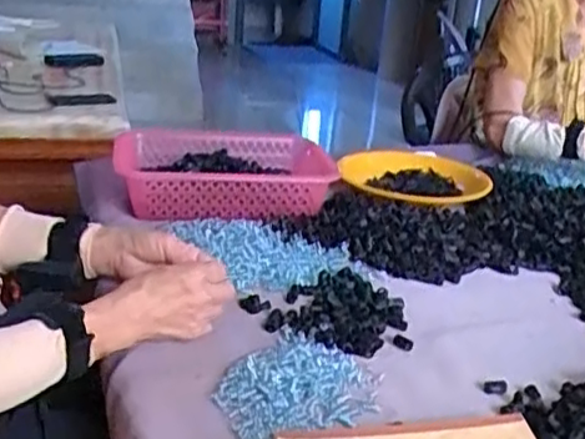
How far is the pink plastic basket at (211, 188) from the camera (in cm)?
104.1
